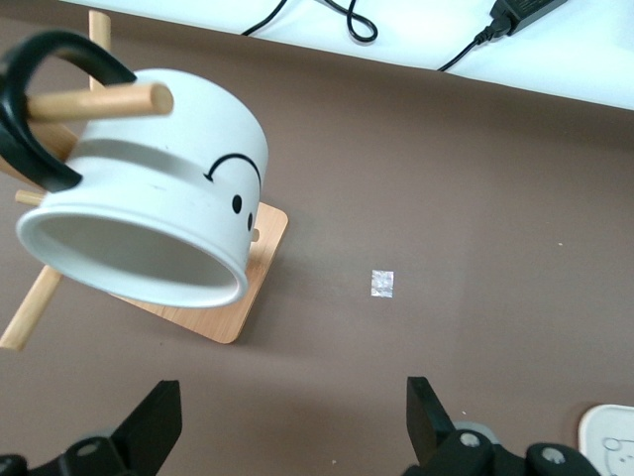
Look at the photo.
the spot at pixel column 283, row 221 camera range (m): 0.436
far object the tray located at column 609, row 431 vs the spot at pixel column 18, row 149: tray located at column 609, row 431
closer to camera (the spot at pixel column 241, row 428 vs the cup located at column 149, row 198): cup located at column 149, row 198
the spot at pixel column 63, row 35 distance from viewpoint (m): 0.141
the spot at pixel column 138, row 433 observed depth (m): 0.115
